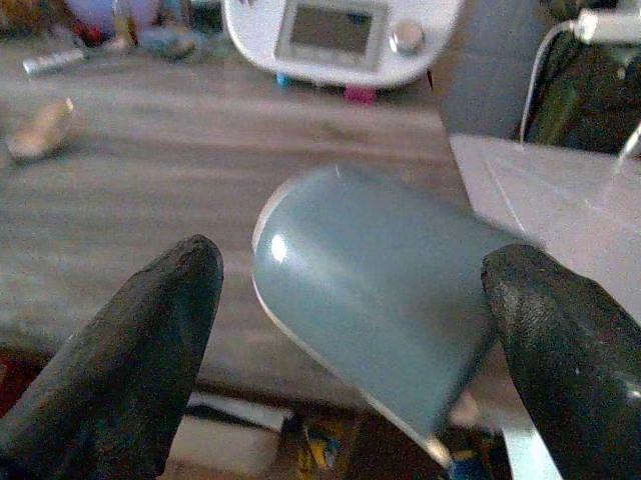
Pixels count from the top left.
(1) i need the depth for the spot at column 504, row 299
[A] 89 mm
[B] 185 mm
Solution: [A] 89 mm
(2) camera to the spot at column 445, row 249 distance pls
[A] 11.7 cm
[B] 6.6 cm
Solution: [A] 11.7 cm
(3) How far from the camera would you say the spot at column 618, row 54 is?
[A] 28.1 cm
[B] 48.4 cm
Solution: [B] 48.4 cm
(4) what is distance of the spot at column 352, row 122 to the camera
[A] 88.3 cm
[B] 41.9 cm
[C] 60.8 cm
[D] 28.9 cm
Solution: [B] 41.9 cm
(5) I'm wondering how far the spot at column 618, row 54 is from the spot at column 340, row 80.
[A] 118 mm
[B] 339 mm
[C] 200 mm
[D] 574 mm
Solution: [B] 339 mm
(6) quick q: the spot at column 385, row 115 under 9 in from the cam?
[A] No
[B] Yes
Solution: [A] No
